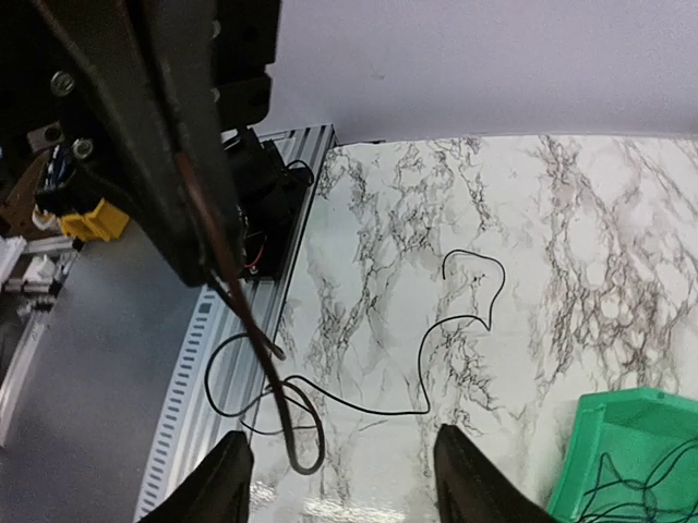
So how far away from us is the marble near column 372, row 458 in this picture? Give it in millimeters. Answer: 307 mm
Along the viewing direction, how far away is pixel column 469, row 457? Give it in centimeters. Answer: 7.4 cm
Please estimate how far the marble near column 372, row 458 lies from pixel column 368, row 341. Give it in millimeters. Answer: 119 mm
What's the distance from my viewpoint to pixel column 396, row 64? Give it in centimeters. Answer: 52.2 cm
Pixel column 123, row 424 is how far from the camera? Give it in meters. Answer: 0.390 m
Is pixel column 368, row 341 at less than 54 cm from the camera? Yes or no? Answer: yes
